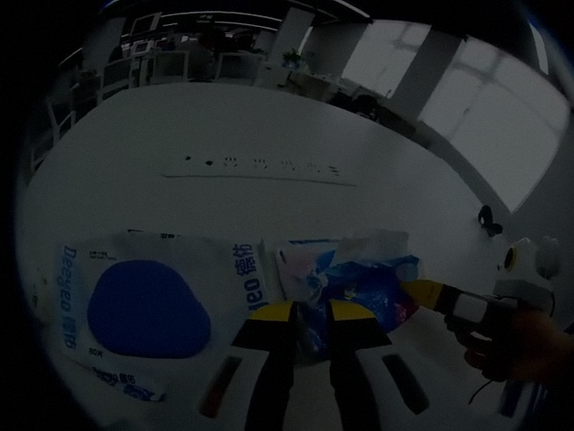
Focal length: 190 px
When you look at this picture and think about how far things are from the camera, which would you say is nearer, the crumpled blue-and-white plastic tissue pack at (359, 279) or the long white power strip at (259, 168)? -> the crumpled blue-and-white plastic tissue pack
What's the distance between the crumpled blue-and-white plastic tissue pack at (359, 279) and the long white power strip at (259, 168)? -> roughly 190 millimetres
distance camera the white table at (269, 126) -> roughly 354 millimetres
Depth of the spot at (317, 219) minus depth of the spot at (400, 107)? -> roughly -1986 millimetres
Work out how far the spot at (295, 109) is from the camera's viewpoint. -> roughly 502 millimetres
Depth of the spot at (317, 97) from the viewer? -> roughly 2693 millimetres
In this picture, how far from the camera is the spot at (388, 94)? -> roughly 2343 millimetres
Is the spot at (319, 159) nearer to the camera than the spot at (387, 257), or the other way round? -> the spot at (387, 257)
